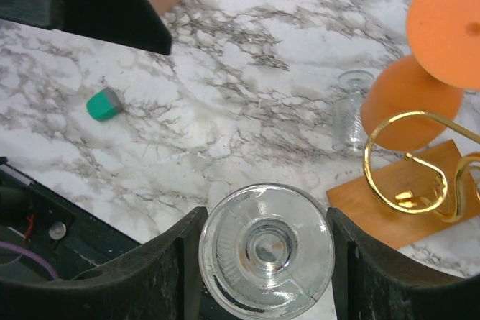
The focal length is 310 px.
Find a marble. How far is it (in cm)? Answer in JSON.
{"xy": [221, 129], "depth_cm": 53.3}
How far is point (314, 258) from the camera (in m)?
0.124
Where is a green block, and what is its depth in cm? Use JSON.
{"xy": [105, 106], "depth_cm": 53.3}
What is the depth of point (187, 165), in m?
0.529
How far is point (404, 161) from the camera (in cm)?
48.0
